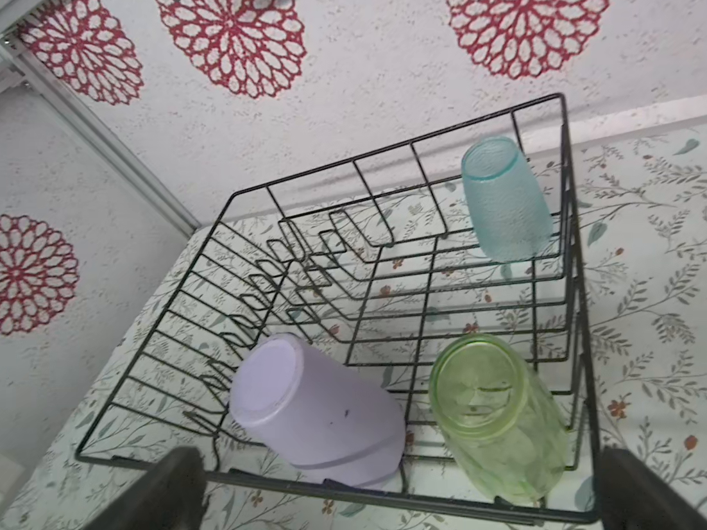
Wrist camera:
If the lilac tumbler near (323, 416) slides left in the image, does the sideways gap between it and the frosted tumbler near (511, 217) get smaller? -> No.
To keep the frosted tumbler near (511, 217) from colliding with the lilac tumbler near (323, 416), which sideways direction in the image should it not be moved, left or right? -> Left.
